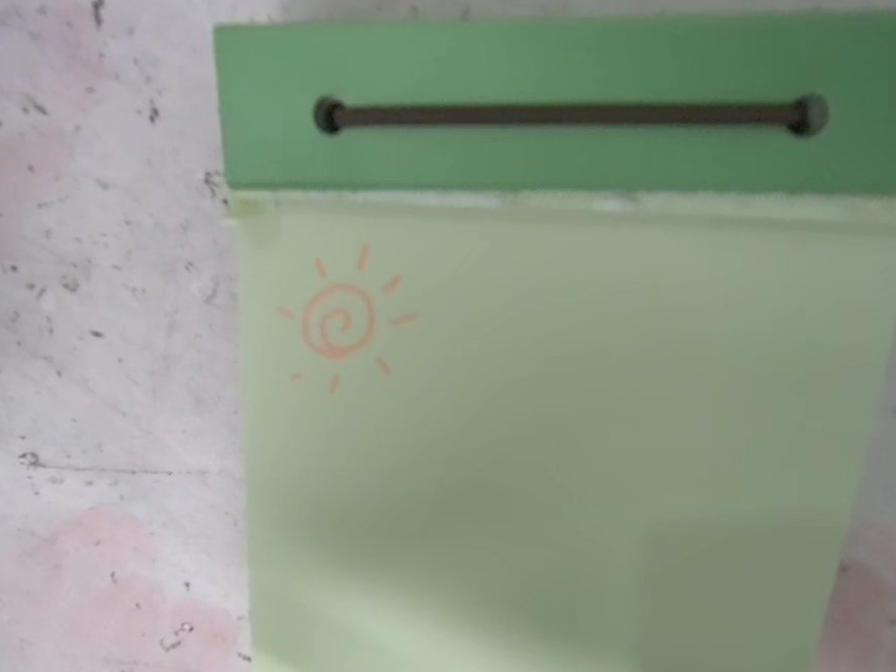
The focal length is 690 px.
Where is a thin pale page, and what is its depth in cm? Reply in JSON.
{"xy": [561, 393], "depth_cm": 10.2}
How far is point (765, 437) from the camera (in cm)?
9.8
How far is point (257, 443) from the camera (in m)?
0.113
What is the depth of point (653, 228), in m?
0.093
